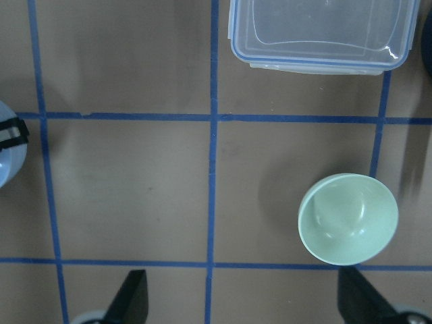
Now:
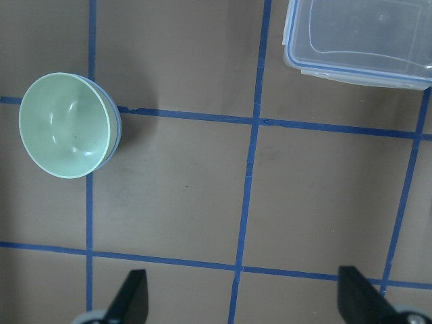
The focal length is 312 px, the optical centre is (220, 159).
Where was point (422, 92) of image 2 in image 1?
[380, 76]
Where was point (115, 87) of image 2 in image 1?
[64, 92]
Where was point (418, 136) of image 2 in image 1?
[381, 120]
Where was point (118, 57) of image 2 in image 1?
[64, 61]
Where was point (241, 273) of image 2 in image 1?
[214, 269]
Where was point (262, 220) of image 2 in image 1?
[230, 216]
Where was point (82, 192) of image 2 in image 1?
[43, 202]
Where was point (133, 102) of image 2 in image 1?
[85, 107]
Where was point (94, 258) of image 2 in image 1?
[64, 266]
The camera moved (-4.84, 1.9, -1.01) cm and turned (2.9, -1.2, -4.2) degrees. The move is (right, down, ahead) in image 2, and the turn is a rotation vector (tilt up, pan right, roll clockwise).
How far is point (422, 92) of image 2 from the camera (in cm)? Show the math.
Match in image 1: (380, 76)
Lens distortion: small
Without the rotation = (380, 76) rotated by (-2.9, 1.2, 4.2) degrees = (392, 104)
Disparity in x = 392 − 422 = -30 px
Pixels from centre = 392 − 220 = 172 px
Depth = (focal length × move right − pixels from centre × move ahead) / disparity = (312 × (-4.84) − 172 × (-1.01)) / (-30) = (-1510.08 − (-173.72)) / (-30) = -1336.36 / (-30) = 44.5 cm
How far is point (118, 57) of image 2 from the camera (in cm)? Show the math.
Match in image 1: (64, 61)
Lens distortion: small
Without the rotation = (64, 61) rotated by (-2.9, 1.2, 4.2) degrees = (81, 68)
Disparity in x = 81 − 118 = -37 px
Pixels from centre = 81 − 220 = -139 px
Depth = (focal length × move right − pixels from centre × move ahead) / disparity = (312 × (-4.84) − (-139) × (-1.01)) / (-37) = (-1510.08 − 140.39) / (-37) = -1650.47 / (-37) = 44.6 cm
